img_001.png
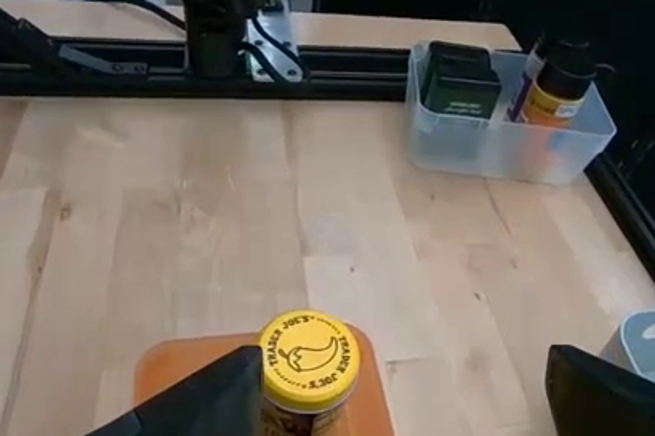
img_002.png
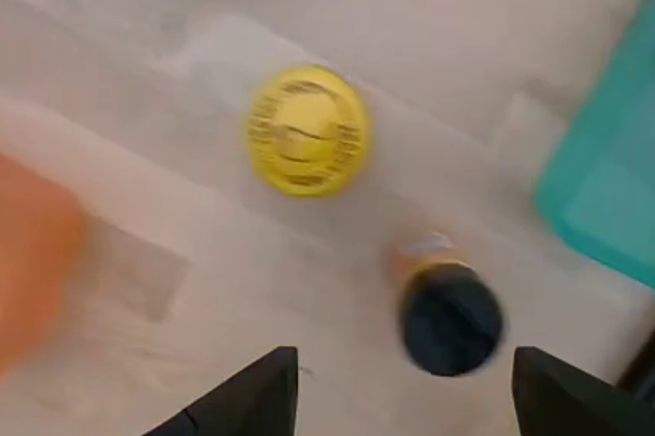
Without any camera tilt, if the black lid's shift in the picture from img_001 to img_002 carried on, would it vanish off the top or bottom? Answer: Bottom.
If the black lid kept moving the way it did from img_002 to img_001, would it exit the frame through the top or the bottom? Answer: The top.
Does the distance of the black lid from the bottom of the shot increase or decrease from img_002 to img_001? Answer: Increase.
